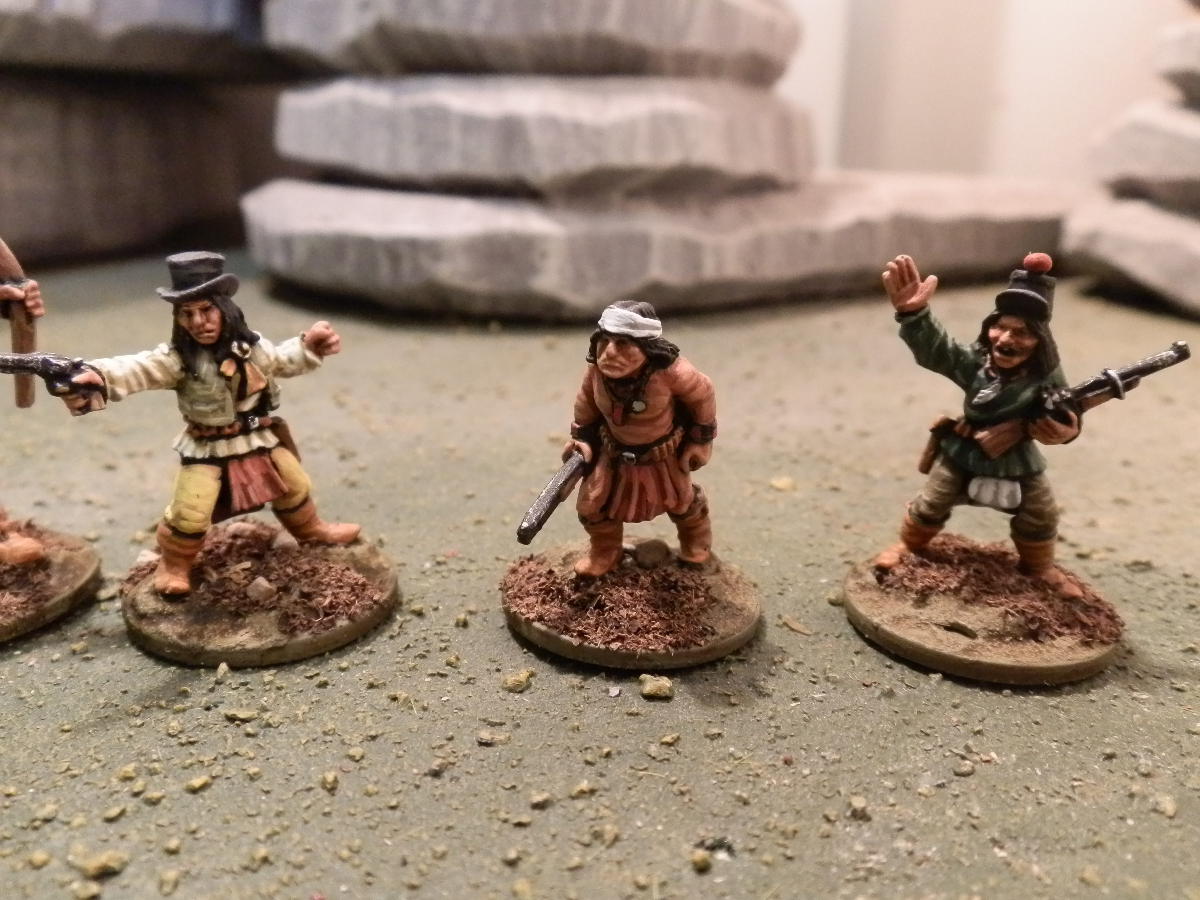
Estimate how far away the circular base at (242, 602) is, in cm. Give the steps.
Endpoints: (122, 593), (398, 593)
Actual span ~ 2.7 cm
Span in pixels = 398 - 122 = 276 px
Focal length ~ 970 px
Depth = focal length * actual span / span in pixels = 970 * 2.7 / 276 = 9.5 cm
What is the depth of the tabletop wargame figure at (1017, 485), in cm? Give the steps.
Endpoints: (1035, 252), (1033, 683)
Actual span ~ 4.0 cm
Span in pixels = sqrt((1035 - 1033)**2 + (683 - 252)**2) = 431 px
Depth = focal length * actual span / span in pixels = 970 * 4.0 / 431 = 9.0 cm
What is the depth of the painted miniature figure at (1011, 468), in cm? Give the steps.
Endpoints: (1041, 253), (987, 680)
Actual span ~ 4.0 cm
Span in pixels = sqrt((1041 - 987)**2 + (680 - 253)**2) = 430 px
Depth = focal length * actual span / span in pixels = 970 * 4.0 / 430 = 9.0 cm
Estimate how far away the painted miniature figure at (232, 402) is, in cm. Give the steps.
Endpoints: (208, 250), (297, 539)
Actual span ~ 2.8 cm
Span in pixels = sqrt((297 - 208)**2 + (539 - 250)**2) = 302 px
Depth = focal length * actual span / span in pixels = 970 * 2.8 / 302 = 9.0 cm
